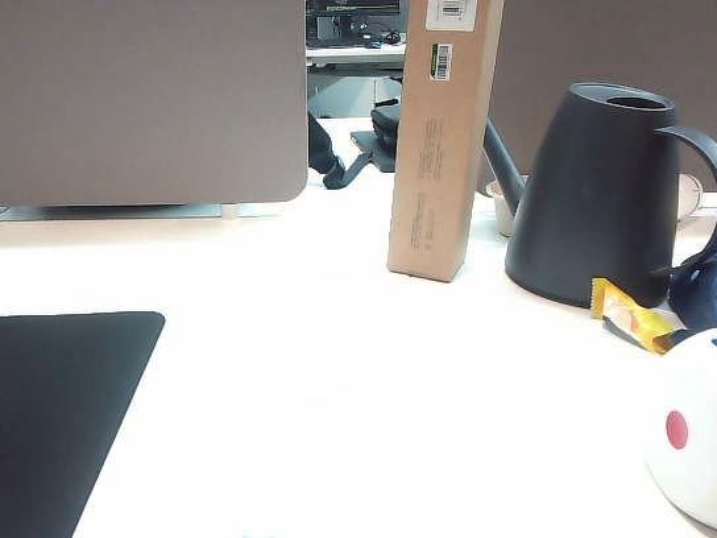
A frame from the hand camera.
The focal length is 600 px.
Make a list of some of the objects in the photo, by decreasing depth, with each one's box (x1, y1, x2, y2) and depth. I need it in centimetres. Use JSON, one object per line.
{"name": "black strap", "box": [323, 150, 373, 190], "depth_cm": 89.7}
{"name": "white round object", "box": [677, 173, 704, 220], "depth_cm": 68.6}
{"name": "brown cardboard box", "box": [387, 0, 505, 281], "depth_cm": 49.3}
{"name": "yellow snack wrapper", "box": [590, 278, 680, 355], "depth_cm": 47.5}

